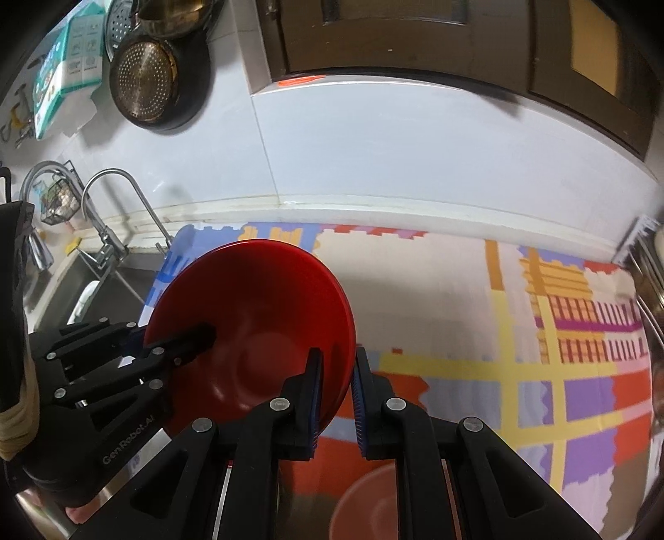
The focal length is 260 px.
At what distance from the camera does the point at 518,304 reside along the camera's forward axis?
0.29 metres

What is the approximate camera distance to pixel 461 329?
282 millimetres

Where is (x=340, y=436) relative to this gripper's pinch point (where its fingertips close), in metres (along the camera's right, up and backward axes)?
(0.004, -0.115, -0.097)

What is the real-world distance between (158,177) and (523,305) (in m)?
0.67

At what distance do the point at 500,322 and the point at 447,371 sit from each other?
0.336ft

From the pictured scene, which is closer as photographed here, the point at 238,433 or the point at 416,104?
the point at 238,433

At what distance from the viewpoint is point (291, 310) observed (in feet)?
0.46

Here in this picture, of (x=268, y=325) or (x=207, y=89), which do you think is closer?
(x=268, y=325)

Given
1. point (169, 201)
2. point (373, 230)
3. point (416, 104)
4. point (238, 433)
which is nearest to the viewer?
point (238, 433)

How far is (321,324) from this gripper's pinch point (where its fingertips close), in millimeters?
19

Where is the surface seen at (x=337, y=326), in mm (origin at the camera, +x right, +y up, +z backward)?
(1, -18, -112)

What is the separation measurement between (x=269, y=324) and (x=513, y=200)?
37.7cm

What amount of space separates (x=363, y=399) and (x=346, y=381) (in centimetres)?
1.2

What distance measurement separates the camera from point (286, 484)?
197 mm

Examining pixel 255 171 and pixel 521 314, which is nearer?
pixel 521 314

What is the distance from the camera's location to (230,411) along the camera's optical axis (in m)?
0.12

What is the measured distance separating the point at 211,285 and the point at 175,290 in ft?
0.07

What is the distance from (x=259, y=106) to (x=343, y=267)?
257 mm

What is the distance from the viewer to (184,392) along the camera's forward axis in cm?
10.9

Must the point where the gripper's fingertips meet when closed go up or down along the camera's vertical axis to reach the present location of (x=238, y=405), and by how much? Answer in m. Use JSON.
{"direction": "down", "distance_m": 0.032}

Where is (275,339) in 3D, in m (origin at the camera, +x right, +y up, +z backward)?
(-0.036, -0.032, -0.147)

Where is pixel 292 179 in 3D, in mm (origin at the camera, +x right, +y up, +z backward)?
(-66, 163, -365)

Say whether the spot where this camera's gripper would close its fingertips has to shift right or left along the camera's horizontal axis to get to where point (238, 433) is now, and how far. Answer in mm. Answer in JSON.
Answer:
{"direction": "left", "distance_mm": 31}

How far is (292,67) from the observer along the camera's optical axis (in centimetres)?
26.3

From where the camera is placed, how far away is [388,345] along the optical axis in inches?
11.13

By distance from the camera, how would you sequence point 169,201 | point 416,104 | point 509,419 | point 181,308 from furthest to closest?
point 169,201 → point 416,104 → point 509,419 → point 181,308

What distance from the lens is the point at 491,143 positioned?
24.9 cm
